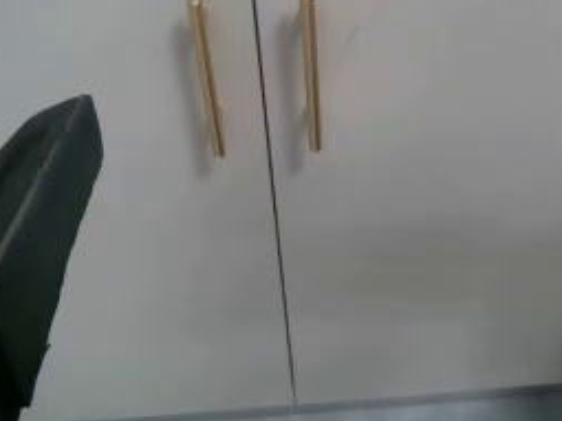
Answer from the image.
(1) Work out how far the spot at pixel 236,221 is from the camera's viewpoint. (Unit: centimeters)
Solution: 70.1 centimeters
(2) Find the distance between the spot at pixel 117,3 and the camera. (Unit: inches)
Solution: 20.7 inches
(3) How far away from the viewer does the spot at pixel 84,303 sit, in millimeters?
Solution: 773 millimeters
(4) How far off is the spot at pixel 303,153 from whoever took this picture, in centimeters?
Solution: 64.2 centimeters
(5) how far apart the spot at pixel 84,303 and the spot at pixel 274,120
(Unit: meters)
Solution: 0.307 meters
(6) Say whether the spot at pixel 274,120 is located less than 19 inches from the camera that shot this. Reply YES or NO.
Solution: NO
